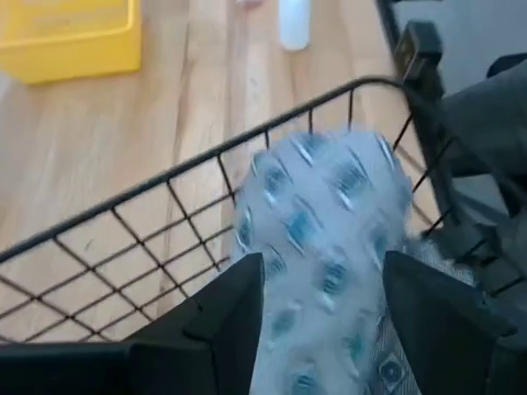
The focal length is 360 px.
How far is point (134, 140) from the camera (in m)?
0.341
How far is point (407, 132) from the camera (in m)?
0.352
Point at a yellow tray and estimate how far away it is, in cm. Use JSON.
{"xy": [51, 40], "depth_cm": 32.5}
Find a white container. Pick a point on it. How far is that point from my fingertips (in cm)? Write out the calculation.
Where the fingertips would meet: pixel (324, 263), depth: about 11.0 cm
White container: pixel (296, 20), depth: about 37.0 cm
Forward = object depth - fingertip depth = 37.0 - 11.0 = 26.0 cm
Right of the fingertips: about -0.4 cm
Down from the fingertips: about -20.8 cm
Distance = sqrt(forward^2 + right^2 + down^2) = sqrt(26.0^2 + (-0.4)^2 + (-20.8)^2) = 33.3 cm
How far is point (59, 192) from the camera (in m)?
0.310
